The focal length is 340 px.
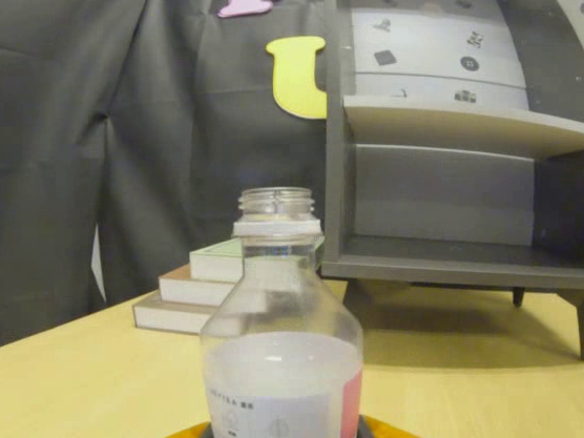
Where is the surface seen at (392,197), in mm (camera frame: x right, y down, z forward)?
(181, -46, 589)

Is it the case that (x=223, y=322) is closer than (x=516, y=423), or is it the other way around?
(x=223, y=322)

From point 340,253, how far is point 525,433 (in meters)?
0.297

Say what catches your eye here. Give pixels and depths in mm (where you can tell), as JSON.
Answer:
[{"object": "wooden table", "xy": [511, 411], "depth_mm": 226}, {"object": "grey cabinet", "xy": [458, 190], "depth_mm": 562}, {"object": "clear bottle", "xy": [282, 400]}]

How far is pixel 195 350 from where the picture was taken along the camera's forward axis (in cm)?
39.3

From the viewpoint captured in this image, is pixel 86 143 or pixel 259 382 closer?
pixel 259 382

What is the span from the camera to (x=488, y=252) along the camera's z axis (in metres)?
0.427

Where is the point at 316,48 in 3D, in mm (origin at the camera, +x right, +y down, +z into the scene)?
(69, -547, 832)

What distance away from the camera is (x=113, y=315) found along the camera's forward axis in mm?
494

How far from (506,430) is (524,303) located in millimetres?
452

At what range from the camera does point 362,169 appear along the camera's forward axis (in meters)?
0.598

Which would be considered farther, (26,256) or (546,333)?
(26,256)

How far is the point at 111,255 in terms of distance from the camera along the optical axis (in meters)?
0.907

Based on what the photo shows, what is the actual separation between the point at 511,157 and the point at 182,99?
0.865 m

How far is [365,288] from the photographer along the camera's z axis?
2.245ft

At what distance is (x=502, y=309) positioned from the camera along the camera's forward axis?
0.525 metres

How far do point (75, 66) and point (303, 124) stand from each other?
0.731 metres

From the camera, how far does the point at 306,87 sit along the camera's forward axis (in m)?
0.834
